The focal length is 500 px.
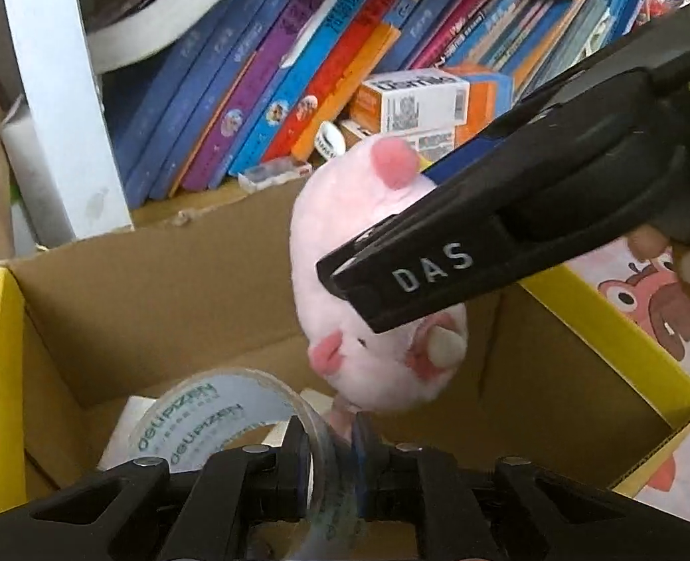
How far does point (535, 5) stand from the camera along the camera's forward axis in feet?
1.427

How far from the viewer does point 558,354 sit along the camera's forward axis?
0.680ft

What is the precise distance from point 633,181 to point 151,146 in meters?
0.365

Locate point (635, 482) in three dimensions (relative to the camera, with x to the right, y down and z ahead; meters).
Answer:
(0.098, 0.066, 0.135)

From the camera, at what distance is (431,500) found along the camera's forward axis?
7.7 centimetres

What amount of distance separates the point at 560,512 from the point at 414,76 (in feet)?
1.280

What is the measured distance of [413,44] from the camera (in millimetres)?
413

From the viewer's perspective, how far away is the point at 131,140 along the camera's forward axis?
35.4 centimetres

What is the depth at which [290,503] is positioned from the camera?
0.301 feet

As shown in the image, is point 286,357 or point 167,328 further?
point 286,357

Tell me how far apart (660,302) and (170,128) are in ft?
1.382

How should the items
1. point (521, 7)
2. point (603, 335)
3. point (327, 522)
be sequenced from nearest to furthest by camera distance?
1. point (327, 522)
2. point (603, 335)
3. point (521, 7)

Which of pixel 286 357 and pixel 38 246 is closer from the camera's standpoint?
pixel 286 357

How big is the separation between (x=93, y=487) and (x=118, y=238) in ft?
0.578

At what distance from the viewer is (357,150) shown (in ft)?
0.613

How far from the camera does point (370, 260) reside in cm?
10.9

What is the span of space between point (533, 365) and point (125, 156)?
328mm

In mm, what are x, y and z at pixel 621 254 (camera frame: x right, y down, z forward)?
(253, -27, 403)

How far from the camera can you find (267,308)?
29.7 centimetres

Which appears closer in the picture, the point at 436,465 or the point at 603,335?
the point at 436,465

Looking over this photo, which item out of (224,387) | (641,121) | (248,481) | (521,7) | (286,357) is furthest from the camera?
(521,7)

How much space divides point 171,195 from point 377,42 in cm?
21.2

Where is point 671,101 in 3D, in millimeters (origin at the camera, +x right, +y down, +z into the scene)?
(54, -30, 65)
